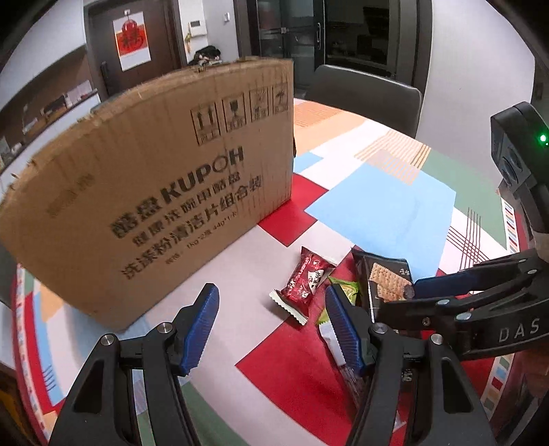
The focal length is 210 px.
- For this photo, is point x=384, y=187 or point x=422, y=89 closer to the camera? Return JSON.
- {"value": "point x=384, y=187"}
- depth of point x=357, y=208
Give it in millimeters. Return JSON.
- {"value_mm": 227}
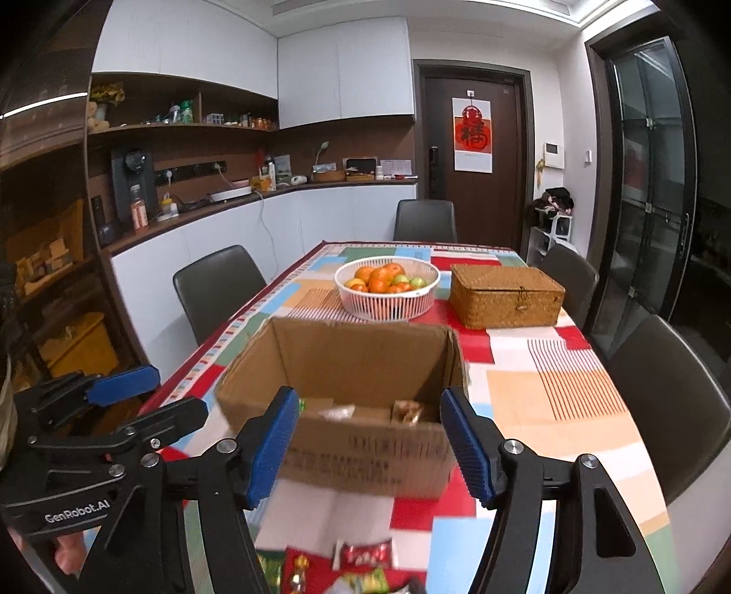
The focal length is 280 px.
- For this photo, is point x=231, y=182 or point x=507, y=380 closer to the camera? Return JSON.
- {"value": "point x=507, y=380"}
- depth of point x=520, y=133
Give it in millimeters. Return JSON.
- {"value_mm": 1783}
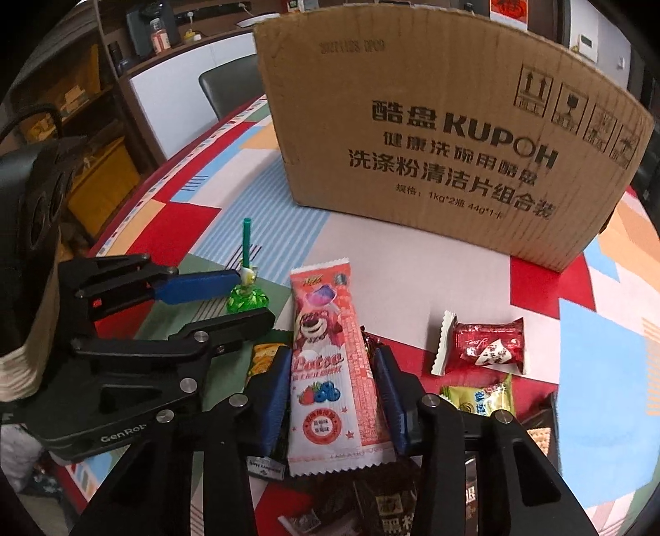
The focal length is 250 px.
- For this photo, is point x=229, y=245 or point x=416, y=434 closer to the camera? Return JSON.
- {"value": "point x=416, y=434"}
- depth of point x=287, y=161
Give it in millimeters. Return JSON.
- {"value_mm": 163}
